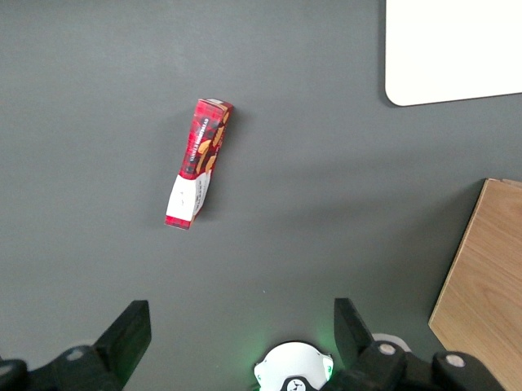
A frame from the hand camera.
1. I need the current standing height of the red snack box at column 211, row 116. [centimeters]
10.3cm
